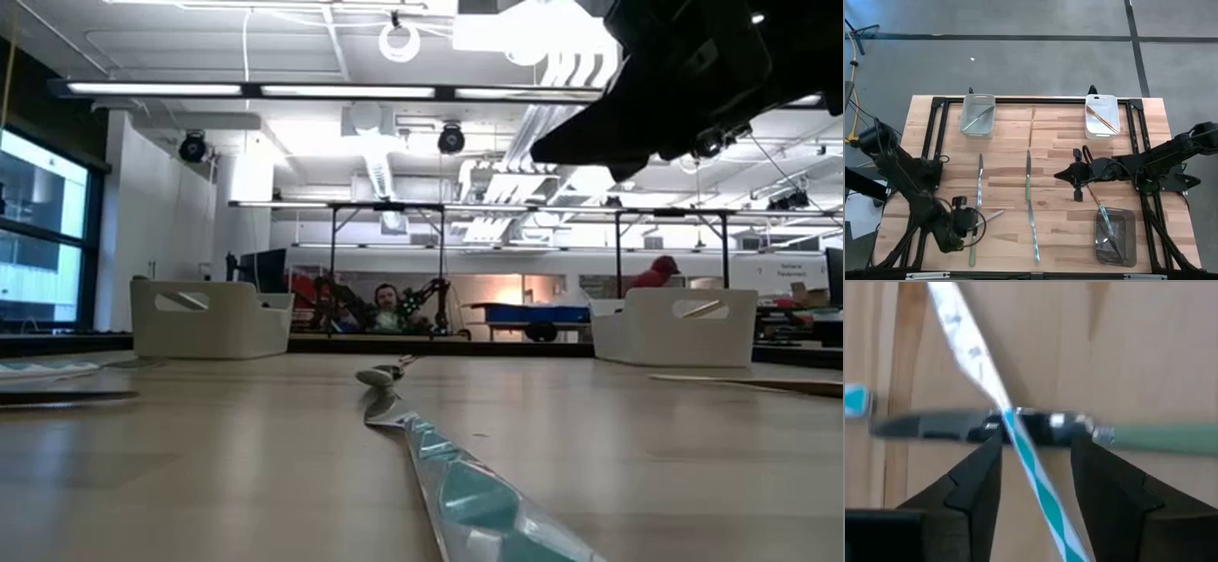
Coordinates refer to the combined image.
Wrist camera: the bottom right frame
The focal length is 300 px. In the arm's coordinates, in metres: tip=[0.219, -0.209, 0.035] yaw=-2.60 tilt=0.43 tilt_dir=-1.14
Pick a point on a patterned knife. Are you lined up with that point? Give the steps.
Patterned knife: at (1030, 460)
Going straight down, the gripper lands at: (1030, 444)
Gap right in the picture ≈ 0.000 m
Gap up in the picture ≈ -0.008 m
Picture right, in the arm's axes = (cos(yaw), sin(yaw)) = (cos(-2.60), sin(-2.60)) = (-0.857, -0.516)
Picture up, in the arm's axes = (-sin(yaw), cos(yaw)) = (0.516, -0.857)
Move = gap right × picture right + gap up × picture up = 0.000 × (-0.857, -0.516) + (-0.008) × (0.516, -0.857) = (-0.004, 0.007) m
Target = tip + move = (0.219, -0.209) + (-0.004, 0.007) = (0.215, -0.202) m
Length of the move = √((-0.004)² + 0.007²) = 0.008 m
Lined up (within 0.02 m)? 0.008 < 0.02, so yes
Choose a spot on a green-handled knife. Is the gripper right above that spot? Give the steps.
Green-handled knife: at (1195, 438)
Going straight down, the gripper lands at: (1030, 444)
Gap right in the picture ≈ 0.089 m
Gap up in the picture ≈ 0.001 m
Picture right, in the arm's axes = (cos(yaw), sin(yaw)) = (cos(-2.60), sin(-2.60)) = (-0.857, -0.516)
Picture up, in the arm's axes = (-sin(yaw), cos(yaw)) = (0.516, -0.857)
Move = gap right × picture right + gap up × picture up = 0.089 × (-0.857, -0.516) + 0.001 × (0.516, -0.857) = (-0.076, -0.047) m
Target = tip + move = (0.219, -0.209) + (-0.076, -0.047) = (0.143, -0.256) m
Length of the move = √((-0.076)² + (-0.047)²) = 0.089 m
Lined up (within 0.02 m)? 0.089 ≥ 0.02, so no
